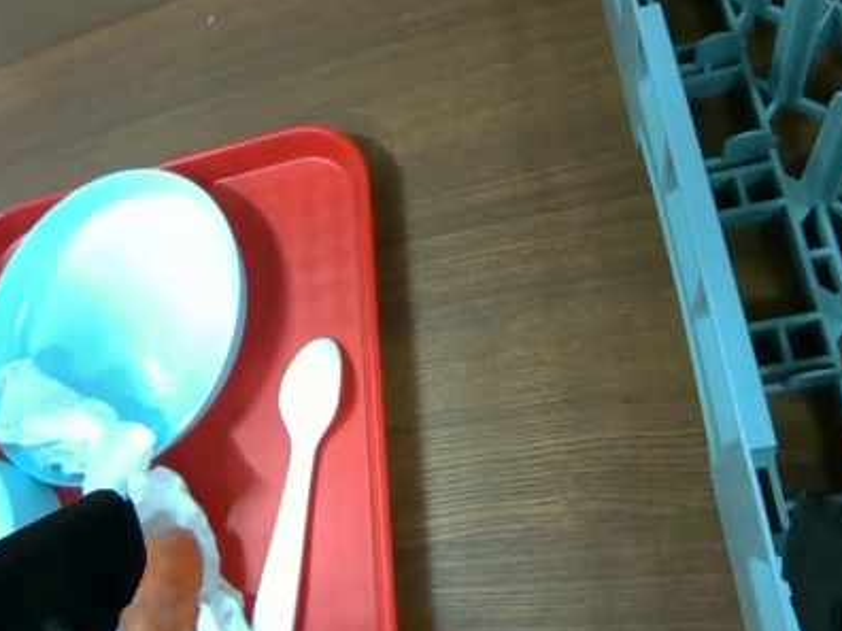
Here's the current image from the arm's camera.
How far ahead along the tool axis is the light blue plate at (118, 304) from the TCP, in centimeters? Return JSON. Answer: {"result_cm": 29.4}
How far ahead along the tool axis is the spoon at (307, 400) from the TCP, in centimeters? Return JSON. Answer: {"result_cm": 21.7}
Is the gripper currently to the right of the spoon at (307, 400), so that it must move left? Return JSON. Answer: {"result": true}
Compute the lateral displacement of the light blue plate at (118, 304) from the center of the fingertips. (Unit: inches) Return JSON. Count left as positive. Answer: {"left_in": 8.1}
